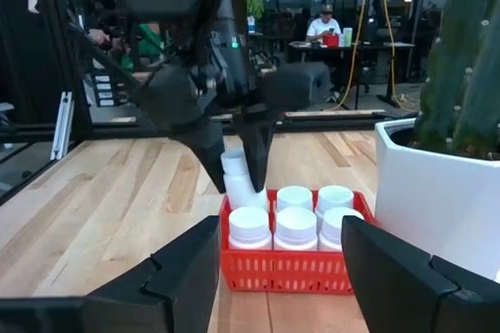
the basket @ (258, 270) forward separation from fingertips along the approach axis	14 centimeters
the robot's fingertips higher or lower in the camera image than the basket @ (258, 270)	Higher
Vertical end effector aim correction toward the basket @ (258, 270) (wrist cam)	Down
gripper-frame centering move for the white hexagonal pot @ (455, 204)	14 centimeters to the right, then 5 centimeters down
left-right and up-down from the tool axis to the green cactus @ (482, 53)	15 centimeters to the right, then 6 centimeters up
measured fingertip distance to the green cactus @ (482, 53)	22 centimeters
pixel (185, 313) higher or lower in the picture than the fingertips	Lower
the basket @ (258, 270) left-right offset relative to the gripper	1 centimeter left
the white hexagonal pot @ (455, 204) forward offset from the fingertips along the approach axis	13 centimeters
